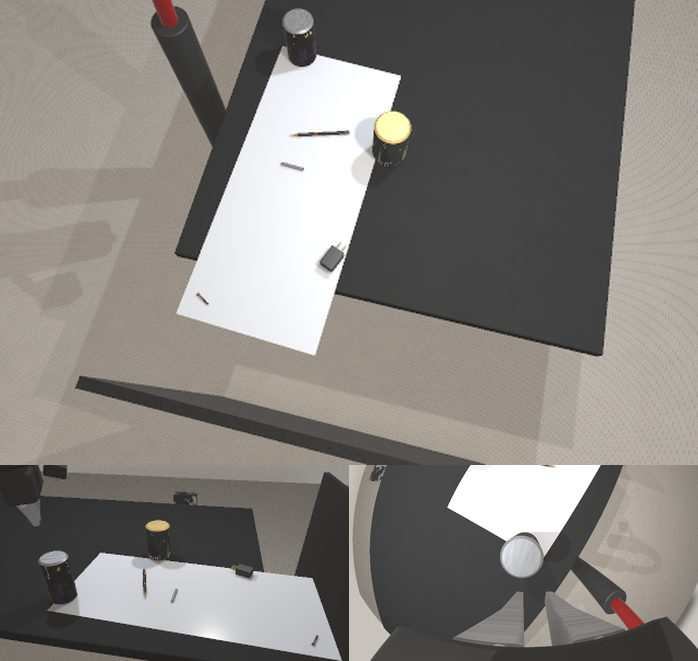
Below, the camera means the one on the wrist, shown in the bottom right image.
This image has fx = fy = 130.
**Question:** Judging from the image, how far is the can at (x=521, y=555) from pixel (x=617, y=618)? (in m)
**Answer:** 1.92 metres.

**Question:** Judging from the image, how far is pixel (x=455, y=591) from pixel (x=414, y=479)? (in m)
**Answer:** 0.41 metres.

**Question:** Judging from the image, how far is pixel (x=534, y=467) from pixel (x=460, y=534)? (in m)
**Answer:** 0.25 metres.

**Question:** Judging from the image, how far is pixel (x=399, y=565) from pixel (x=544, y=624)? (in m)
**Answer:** 1.49 metres.

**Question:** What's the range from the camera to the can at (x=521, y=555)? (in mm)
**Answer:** 191 millimetres.

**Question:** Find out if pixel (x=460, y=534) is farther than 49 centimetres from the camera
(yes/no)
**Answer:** No.

